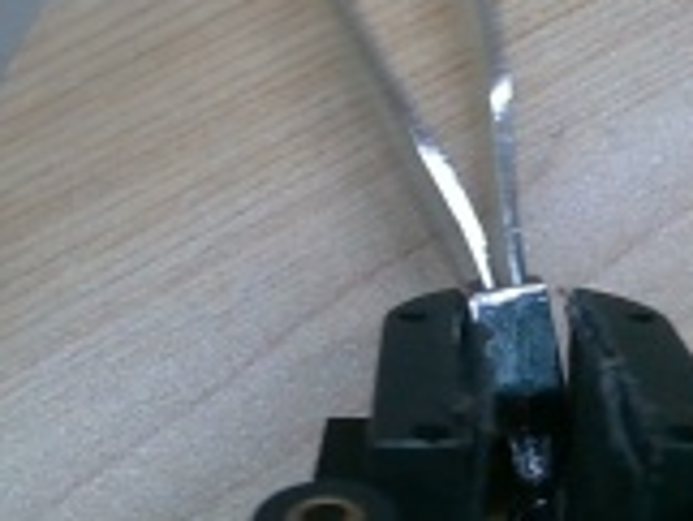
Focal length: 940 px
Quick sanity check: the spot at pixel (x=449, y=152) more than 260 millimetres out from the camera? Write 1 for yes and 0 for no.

0

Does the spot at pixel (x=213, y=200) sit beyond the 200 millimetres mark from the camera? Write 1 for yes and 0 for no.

0

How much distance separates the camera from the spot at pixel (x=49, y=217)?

129 millimetres

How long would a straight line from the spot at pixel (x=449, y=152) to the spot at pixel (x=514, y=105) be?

12 millimetres

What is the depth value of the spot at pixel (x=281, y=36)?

139 millimetres

